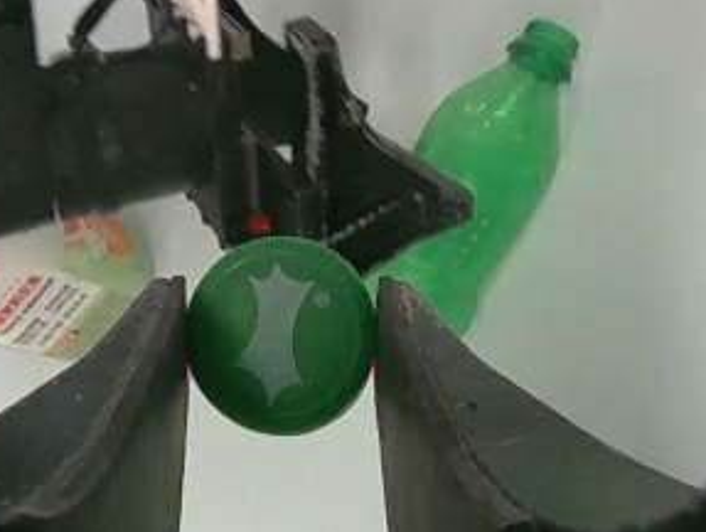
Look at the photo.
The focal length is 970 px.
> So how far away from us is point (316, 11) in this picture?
Approximately 54 centimeters
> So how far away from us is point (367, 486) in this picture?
Approximately 46 centimeters
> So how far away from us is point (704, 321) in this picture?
Approximately 41 centimeters
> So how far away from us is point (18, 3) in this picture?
Approximately 26 centimeters
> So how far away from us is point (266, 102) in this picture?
Approximately 33 centimeters
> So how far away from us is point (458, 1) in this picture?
Approximately 50 centimeters
